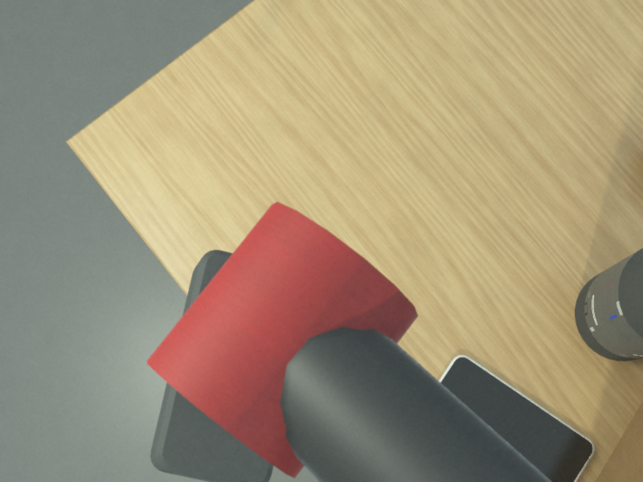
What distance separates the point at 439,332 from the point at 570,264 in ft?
0.470

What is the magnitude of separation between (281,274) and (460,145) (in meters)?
0.674

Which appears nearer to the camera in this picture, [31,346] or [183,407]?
[183,407]

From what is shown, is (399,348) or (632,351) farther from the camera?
(632,351)

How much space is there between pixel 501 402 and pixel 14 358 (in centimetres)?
91.4

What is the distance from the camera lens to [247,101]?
41.67 inches

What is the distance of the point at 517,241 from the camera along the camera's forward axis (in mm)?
1032

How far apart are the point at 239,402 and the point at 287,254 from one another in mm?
58

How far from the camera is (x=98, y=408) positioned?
163.2 centimetres

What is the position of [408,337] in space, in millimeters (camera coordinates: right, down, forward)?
(83, 92, 1016)

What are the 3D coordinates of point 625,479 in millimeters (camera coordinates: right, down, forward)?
(257, 202, 902)

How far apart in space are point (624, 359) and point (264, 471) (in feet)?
1.811

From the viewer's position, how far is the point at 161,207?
1.040 meters

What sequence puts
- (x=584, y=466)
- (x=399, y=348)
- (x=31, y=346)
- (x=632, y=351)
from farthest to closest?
(x=31, y=346)
(x=584, y=466)
(x=632, y=351)
(x=399, y=348)

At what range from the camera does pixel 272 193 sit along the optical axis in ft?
3.418

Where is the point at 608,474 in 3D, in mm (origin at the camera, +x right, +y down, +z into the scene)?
(259, 211, 965)

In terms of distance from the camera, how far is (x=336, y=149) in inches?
41.31

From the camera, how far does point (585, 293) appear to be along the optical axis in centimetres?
99.0

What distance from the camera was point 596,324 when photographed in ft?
3.108

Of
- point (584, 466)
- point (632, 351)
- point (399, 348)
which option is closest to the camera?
point (399, 348)

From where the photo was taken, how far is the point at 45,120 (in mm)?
1714

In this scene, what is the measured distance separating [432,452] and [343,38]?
75.9cm
